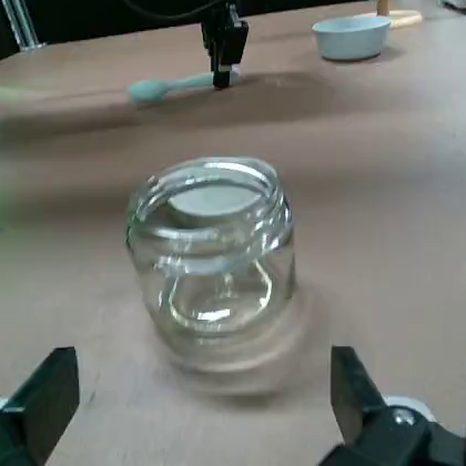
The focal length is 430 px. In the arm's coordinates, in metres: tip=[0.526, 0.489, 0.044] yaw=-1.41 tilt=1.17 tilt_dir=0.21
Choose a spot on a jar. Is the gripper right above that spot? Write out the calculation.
Jar: at (211, 222)
Where the gripper would land: (224, 424)
Offset right in the picture ≈ 0.000 m
Offset up in the picture ≈ 0.065 m
Picture right, in the arm's axes = (cos(yaw), sin(yaw)) = (cos(-1.41), sin(-1.41)) = (0.160, -0.987)
Picture up, in the arm's axes = (-sin(yaw), cos(yaw)) = (0.987, 0.160)
Move = offset right × picture right + offset up × picture up = 0.000 × (0.160, -0.987) + 0.065 × (0.987, 0.160) = (0.064, 0.010) m
Target = tip + move = (0.526, 0.489) + (0.064, 0.010) = (0.590, 0.499) m
Length of the move = √(0.064² + 0.010²) = 0.065 m
Lined up (within 0.02 m)? 0.065 ≥ 0.02, so no
